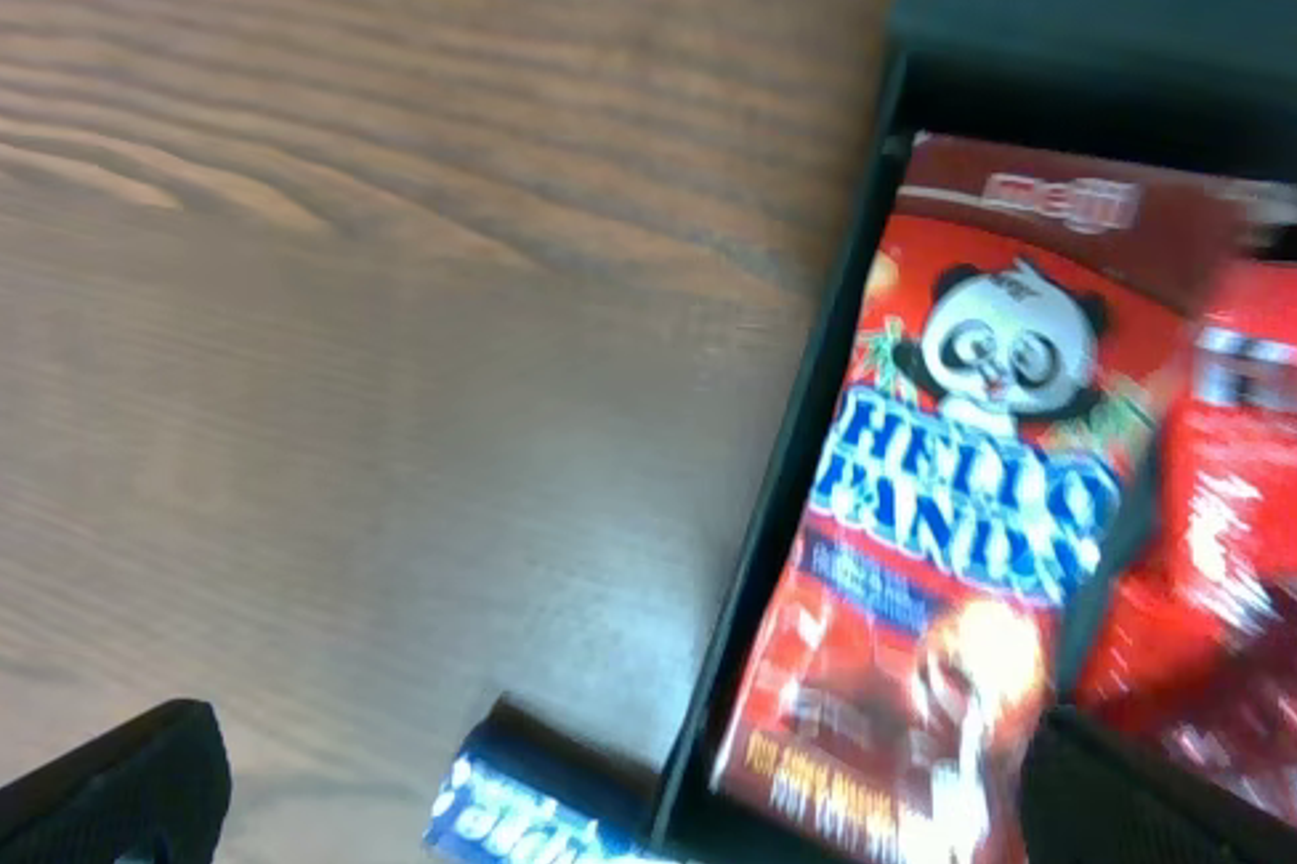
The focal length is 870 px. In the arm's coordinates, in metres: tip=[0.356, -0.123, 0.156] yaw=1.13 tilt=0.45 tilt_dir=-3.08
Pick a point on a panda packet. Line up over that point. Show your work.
Panda packet: pixel (1053, 253)
Where the gripper would land: (737, 524)
Gap right in the picture ≈ 0.064 m
Gap up in the picture ≈ 0.066 m
Picture right, in the arm's axes = (cos(yaw), sin(yaw)) = (cos(1.13), sin(1.13)) = (0.427, 0.904)
Picture up, in the arm's axes = (-sin(yaw), cos(yaw)) = (-0.904, 0.427)
Move = gap right × picture right + gap up × picture up = 0.064 × (0.427, 0.904) + 0.066 × (-0.904, 0.427) = (-0.032, 0.086) m
Goal = tip + move = (0.356, -0.123) + (-0.032, 0.086) = (0.324, -0.037) m
Length of the move = √((-0.032)² + 0.086²) = 0.092 m
Lined up before the move (within 0.02 m)? 0.092 ≥ 0.02, so no
